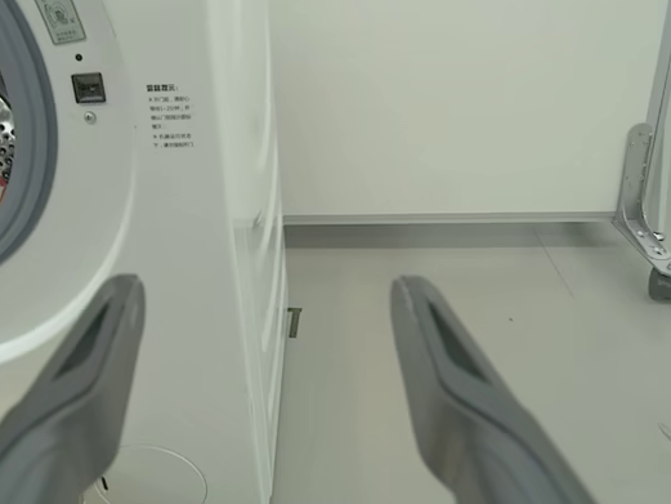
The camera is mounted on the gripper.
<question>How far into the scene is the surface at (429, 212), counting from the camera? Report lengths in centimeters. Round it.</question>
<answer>114cm.</answer>
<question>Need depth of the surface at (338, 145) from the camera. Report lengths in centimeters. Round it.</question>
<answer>109cm.</answer>
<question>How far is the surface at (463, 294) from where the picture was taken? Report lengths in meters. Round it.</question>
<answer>1.07m.</answer>
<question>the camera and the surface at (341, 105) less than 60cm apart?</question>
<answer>No.</answer>
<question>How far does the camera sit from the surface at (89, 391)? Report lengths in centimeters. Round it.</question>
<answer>8cm.</answer>
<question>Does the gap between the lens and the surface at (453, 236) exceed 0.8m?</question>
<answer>Yes.</answer>
